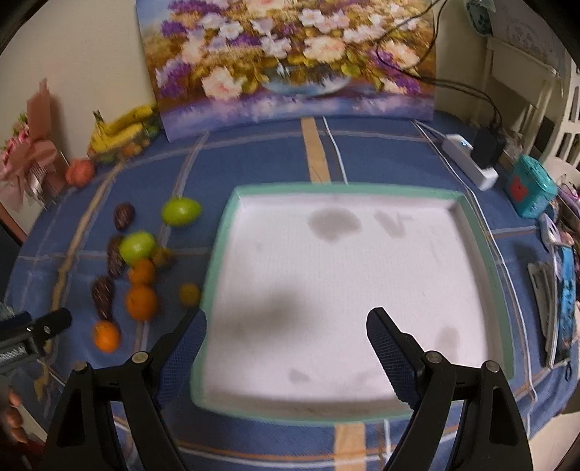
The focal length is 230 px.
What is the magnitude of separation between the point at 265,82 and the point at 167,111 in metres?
0.213

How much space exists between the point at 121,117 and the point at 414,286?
646mm

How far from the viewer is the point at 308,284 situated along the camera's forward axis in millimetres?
213

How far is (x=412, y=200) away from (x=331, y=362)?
8.12 inches

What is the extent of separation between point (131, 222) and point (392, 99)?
20.64 inches

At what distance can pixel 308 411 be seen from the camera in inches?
5.73

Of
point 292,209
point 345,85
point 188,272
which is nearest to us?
point 188,272

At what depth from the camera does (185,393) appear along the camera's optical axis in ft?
0.515

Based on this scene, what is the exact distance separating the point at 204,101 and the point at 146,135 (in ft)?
0.543

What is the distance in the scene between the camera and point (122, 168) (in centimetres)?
40.1

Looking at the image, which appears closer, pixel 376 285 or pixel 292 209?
pixel 376 285

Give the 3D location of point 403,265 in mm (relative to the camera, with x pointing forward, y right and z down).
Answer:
(215, 116, 30)

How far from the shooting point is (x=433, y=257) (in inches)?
8.50

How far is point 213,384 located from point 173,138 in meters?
0.474

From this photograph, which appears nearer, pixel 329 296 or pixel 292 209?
pixel 329 296

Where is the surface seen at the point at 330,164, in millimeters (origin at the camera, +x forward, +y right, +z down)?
(310, 57, -99)

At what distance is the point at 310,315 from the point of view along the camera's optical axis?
0.195 m

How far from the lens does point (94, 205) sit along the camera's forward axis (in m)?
0.338

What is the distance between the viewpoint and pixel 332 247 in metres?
0.235

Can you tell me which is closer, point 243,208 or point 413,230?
point 413,230

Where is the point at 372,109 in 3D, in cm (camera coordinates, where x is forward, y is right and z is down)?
(39.8, 16.8, -25.6)

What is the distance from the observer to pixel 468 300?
181 millimetres

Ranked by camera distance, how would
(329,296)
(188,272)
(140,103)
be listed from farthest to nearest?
(140,103) > (188,272) > (329,296)
